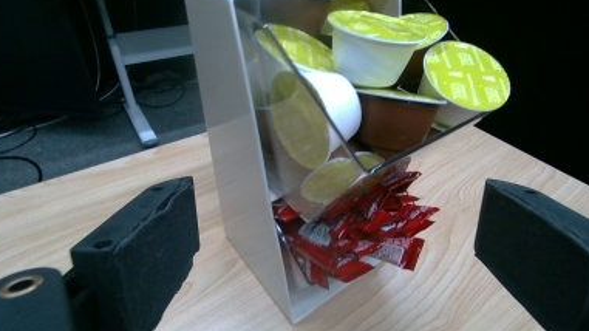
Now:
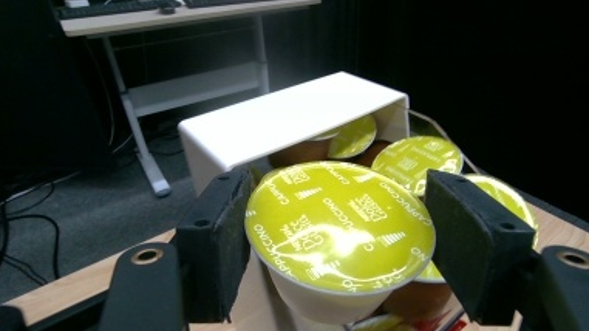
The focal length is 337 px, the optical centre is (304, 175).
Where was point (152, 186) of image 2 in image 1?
[139, 136]
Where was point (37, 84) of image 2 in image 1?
[18, 17]
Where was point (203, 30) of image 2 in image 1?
out of view
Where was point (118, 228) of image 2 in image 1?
hidden
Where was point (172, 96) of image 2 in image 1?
[162, 46]
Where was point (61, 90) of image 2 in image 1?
[44, 26]
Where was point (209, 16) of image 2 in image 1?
out of view
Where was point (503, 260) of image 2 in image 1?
on the gripper
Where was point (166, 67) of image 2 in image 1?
[156, 14]
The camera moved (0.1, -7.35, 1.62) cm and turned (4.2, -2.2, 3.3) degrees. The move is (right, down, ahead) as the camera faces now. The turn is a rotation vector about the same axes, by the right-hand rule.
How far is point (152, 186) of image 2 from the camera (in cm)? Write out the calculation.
Match in image 1: (139, 136)
Lens distortion: small
Without the rotation = (139, 136) rotated by (-4.2, 2.2, -3.3) degrees = (154, 170)
Parallax in y = 170 - 186 = -16 px
Pixels from centre = 170 - 175 = -5 px
Depth = (focal length · move down - pixels from centre · move ahead) / parallax = (337 · (-7.35) - (-5) · 1.62) / (-16) = (-2476.95 - (-8.1)) / (-16) = -2468.85 / (-16) = 154.3 cm
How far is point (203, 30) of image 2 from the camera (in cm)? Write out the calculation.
Match in image 1: out of view, so can't triangulate
Depth ≈ 168.8 cm
